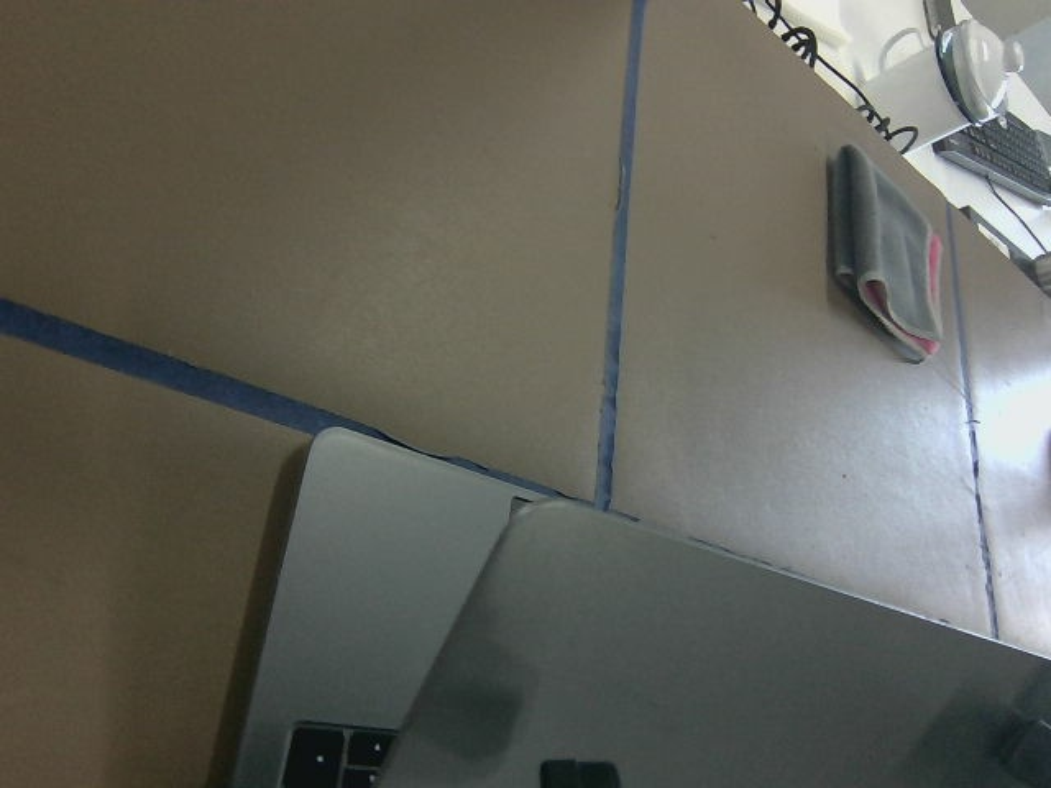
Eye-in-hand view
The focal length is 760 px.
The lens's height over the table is 24.7 cm.
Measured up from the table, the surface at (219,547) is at 0.0 cm.
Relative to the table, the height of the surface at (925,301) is 1.5 cm.
